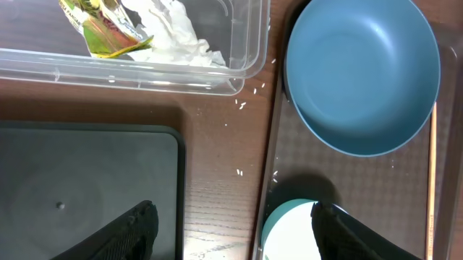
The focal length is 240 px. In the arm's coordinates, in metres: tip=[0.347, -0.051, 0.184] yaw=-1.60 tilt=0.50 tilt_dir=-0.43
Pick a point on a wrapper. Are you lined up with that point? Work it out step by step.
Wrapper: at (108, 26)
Going straight down, the gripper lands at: (198, 157)
Offset right in the image: about -0.088 m
Offset up in the image: about 0.128 m
Image right, in the arm's axes = (cos(yaw), sin(yaw)) = (cos(-1.60), sin(-1.60)) = (-0.029, -1.000)
Image up, in the arm's axes = (-sin(yaw), cos(yaw)) = (1.000, -0.029)
Move = offset right * image right + offset up * image up = -0.088 * (-0.029, -1.000) + 0.128 * (1.000, -0.029) = (0.131, 0.084) m
New position = tip + move = (0.347, -0.051) + (0.131, 0.084) = (0.478, 0.033) m
Length of the move = sqrt(0.131^2 + 0.084^2) = 0.156 m
Lined up (within 0.02 m)? 0.156 >= 0.02, so no
